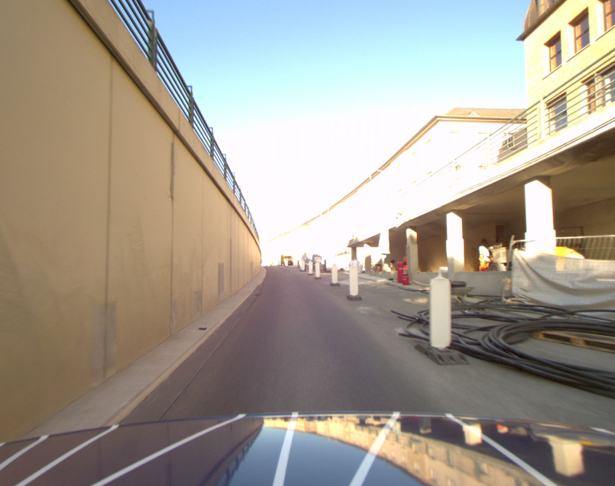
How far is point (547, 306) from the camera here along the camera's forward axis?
7612 mm

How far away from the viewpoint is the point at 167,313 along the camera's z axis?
17.4 feet

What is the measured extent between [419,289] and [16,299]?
45.4 feet

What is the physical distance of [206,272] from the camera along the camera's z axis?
797 cm

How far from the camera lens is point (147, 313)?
4543 millimetres

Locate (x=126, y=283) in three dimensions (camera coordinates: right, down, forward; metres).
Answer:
(-2.50, 0.56, 3.99)

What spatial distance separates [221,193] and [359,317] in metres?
5.68

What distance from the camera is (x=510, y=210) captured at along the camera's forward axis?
12.8 metres

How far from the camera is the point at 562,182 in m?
8.99

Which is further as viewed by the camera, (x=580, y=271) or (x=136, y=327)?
(x=580, y=271)

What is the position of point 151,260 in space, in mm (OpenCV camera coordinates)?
(-2551, 292, 4745)

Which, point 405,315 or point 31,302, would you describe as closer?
point 31,302

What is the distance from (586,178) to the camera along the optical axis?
8583 mm

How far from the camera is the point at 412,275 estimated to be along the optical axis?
1620 centimetres

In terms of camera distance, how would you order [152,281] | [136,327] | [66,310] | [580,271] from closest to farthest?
1. [66,310]
2. [136,327]
3. [152,281]
4. [580,271]

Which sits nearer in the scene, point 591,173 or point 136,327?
point 136,327

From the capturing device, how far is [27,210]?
251 cm

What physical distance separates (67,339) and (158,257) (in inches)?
88.4

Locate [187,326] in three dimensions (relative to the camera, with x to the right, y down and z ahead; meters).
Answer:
(-2.65, 1.85, 6.37)

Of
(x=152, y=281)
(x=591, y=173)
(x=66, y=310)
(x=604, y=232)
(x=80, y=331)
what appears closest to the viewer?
(x=66, y=310)

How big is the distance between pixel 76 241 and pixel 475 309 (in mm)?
9326

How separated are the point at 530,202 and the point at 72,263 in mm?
10234

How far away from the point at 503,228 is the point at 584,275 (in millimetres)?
10727
